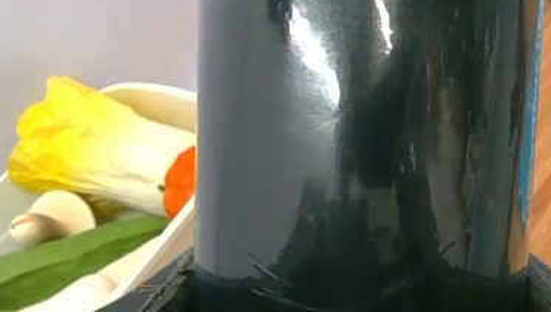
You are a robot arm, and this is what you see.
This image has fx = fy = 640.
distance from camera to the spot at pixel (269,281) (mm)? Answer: 104
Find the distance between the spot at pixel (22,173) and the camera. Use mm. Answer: 633
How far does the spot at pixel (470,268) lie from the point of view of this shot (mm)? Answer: 101
